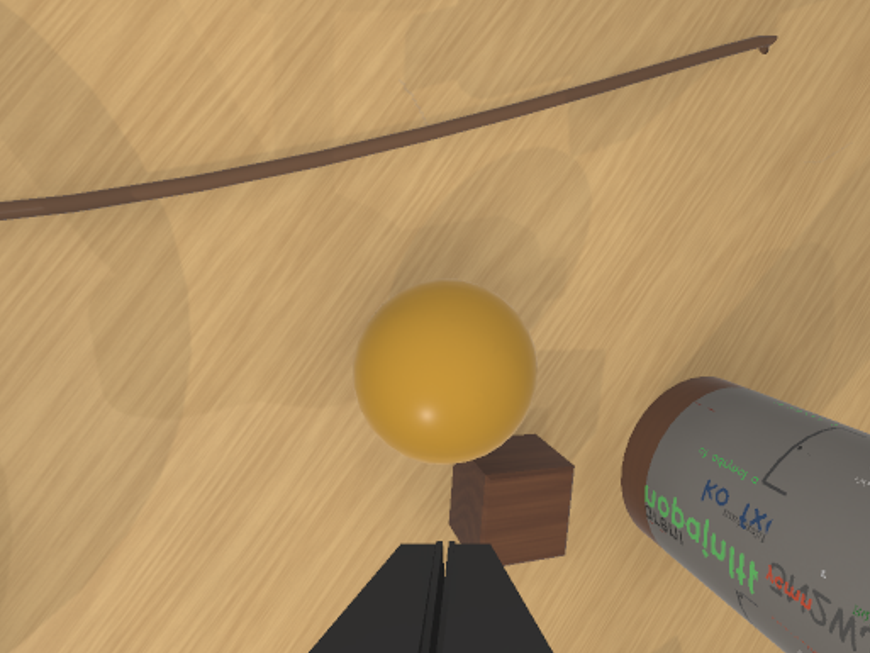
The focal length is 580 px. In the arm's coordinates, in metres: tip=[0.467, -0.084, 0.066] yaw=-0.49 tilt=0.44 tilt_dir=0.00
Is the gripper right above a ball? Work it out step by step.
Ball: at (445, 372)
Where the gripper would land: (366, 412)
Gap right in the picture ≈ 0.011 m
Gap up in the picture ≈ 0.025 m
Picture right, in the arm's axes = (cos(yaw), sin(yaw)) = (cos(-0.49), sin(-0.49)) = (0.882, -0.471)
Picture up, in the arm's axes = (-sin(yaw), cos(yaw)) = (0.471, 0.882)
Move = gap right × picture right + gap up × picture up = 0.011 × (0.882, -0.471) + 0.025 × (0.471, 0.882) = (0.021, 0.017) m
New position = tip + move = (0.467, -0.084) + (0.021, 0.017) = (0.488, -0.067) m
Length of the move = √(0.021² + 0.017²) = 0.027 m
Lined up (within 0.02 m)? 0.027 ≥ 0.02, so no
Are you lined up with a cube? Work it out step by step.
Cube: at (514, 501)
Where the gripper would land: (366, 412)
Gap right in the picture ≈ 0.037 m
Gap up in the picture ≈ -0.022 m
Picture right, in the arm's axes = (cos(yaw), sin(yaw)) = (cos(-0.49), sin(-0.49)) = (0.882, -0.471)
Picture up, in the arm's axes = (-sin(yaw), cos(yaw)) = (0.471, 0.882)
Move = gap right × picture right + gap up × picture up = 0.037 × (0.882, -0.471) + (-0.022) × (0.471, 0.882) = (0.022, -0.037) m
New position = tip + move = (0.467, -0.084) + (0.022, -0.037) = (0.489, -0.121) m
Length of the move = √(0.022² + (-0.037)²) = 0.043 m
Lined up (within 0.02 m)? 0.043 ≥ 0.02, so no
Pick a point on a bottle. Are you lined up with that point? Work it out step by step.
Bottle: at (848, 546)
Where the gripper would land: (366, 412)
Gap right in the picture ≈ 0.101 m
Gap up in the picture ≈ -0.019 m
Picture right, in the arm's axes = (cos(yaw), sin(yaw)) = (cos(-0.49), sin(-0.49)) = (0.882, -0.471)
Picture up, in the arm's axes = (-sin(yaw), cos(yaw)) = (0.471, 0.882)
Move = gap right × picture right + gap up × picture up = 0.101 × (0.882, -0.471) + (-0.019) × (0.471, 0.882) = (0.080, -0.064) m
New position = tip + move = (0.467, -0.084) + (0.080, -0.064) = (0.547, -0.148) m
Length of the move = √(0.080² + (-0.064)²) = 0.102 m
Lined up (within 0.02 m)? 0.102 ≥ 0.02, so no
